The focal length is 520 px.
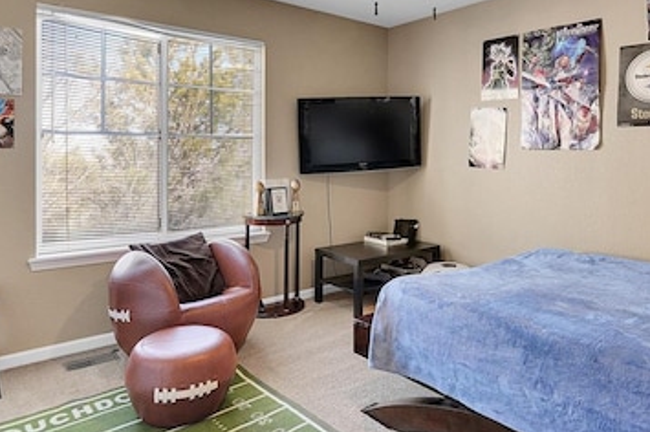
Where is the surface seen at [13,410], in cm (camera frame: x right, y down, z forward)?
(-149, 92, 278)

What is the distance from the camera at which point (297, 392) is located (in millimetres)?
2869

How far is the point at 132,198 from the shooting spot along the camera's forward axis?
3696mm

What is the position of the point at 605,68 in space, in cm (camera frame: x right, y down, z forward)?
(187, -98, 322)

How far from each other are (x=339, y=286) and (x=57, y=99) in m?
2.55

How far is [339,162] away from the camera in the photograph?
14.5ft

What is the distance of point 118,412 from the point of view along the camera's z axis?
8.96 feet

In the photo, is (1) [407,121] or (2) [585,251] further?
(1) [407,121]

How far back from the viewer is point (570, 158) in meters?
3.49

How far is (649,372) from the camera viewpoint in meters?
1.59

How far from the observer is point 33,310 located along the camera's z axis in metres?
3.35

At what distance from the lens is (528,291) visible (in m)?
2.34

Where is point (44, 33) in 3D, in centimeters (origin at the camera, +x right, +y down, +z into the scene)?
(-172, -114, 323)

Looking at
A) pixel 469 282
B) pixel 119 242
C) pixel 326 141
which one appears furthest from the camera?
pixel 326 141

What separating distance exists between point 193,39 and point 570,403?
331 cm

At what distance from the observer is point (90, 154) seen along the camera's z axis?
11.5 ft

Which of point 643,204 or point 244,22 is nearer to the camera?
point 643,204

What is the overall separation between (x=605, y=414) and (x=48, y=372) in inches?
114

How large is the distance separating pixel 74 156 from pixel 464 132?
2.89 m

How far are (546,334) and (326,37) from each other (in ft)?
10.9

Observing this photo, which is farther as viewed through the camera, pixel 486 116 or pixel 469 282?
pixel 486 116

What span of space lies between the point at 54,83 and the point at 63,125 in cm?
27

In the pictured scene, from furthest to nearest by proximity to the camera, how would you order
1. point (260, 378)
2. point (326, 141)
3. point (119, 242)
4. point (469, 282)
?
point (326, 141) → point (119, 242) → point (260, 378) → point (469, 282)
